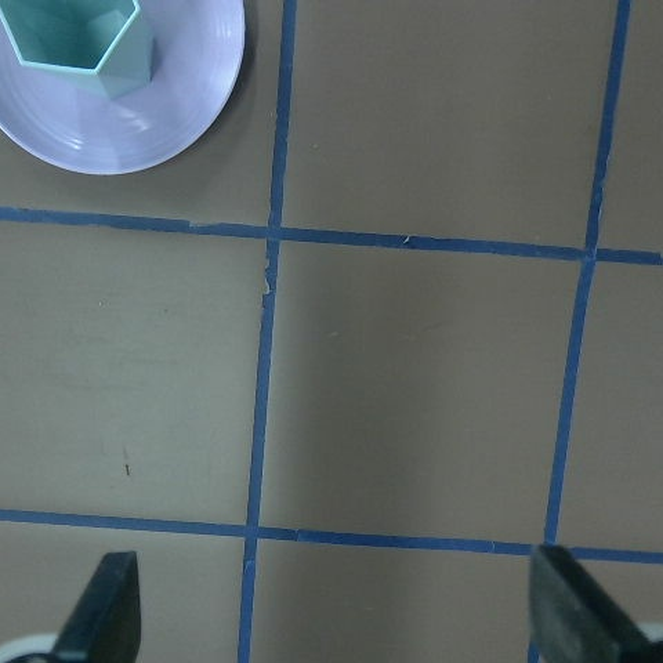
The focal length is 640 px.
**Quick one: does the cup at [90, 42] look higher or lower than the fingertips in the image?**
In the image, the cup at [90, 42] appears higher than the fingertips.

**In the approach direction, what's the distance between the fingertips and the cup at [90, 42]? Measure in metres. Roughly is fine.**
The forward offset of the cup at [90, 42] from the gripper's fingertips along the tool axis is 0.34 m.

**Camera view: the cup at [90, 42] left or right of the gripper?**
From the hand's current position, the cup at [90, 42] is to the left.

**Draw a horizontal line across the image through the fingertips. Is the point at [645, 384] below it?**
No.

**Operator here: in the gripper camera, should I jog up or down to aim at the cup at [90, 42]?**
In my own camera frame, to point at the cup at [90, 42] I have to go up.

